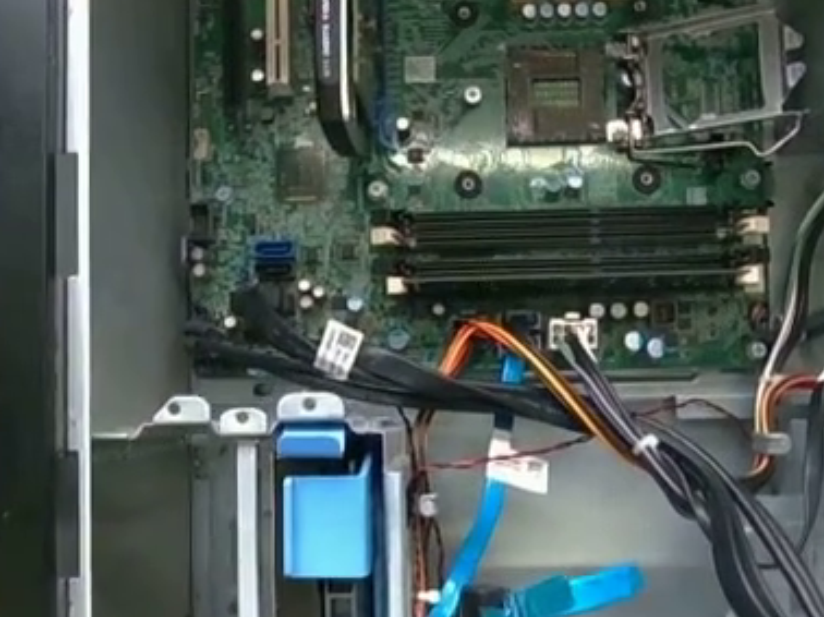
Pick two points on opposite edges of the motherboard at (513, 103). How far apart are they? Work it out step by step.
Actual span ≈ 24.3 cm
Endpoints: (192, 99), (776, 107)
Span in the image = √((776 - 192)² + (107 - 99)²) = 584 px
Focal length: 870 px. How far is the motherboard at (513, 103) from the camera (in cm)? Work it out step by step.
Distance from the camera = focal length × actual span / span in the image = 870 × 24.3 / 584 = 36.2 cm
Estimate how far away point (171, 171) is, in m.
0.351
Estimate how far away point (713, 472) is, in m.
0.298
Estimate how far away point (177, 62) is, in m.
0.366
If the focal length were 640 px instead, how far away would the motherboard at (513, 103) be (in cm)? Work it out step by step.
Distance from the camera = focal length × actual span / span in the image = 640 × 24.3 / 584 = 26.6 cm
